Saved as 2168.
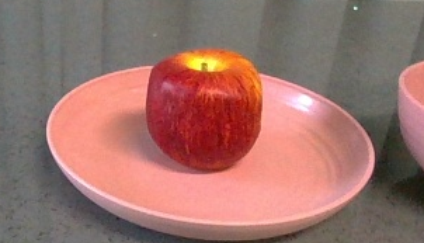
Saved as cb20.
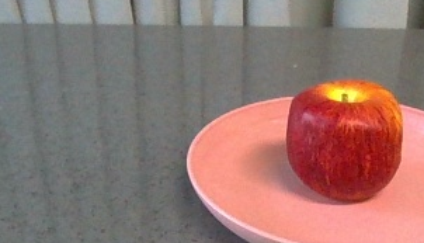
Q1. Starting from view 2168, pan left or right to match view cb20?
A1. left

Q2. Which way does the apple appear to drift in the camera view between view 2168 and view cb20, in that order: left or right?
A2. right

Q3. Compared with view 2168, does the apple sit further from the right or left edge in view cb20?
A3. left

